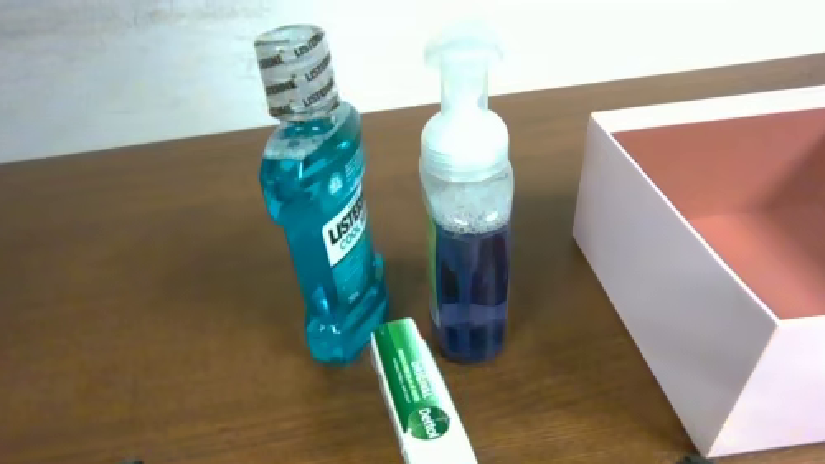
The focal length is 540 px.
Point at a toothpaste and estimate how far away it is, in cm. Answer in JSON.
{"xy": [433, 436], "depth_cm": 21.2}
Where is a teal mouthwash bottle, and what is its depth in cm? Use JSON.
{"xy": [311, 174], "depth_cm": 23.8}
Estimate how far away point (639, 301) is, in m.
0.301
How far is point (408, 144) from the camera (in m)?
0.531
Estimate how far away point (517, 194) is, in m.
0.448
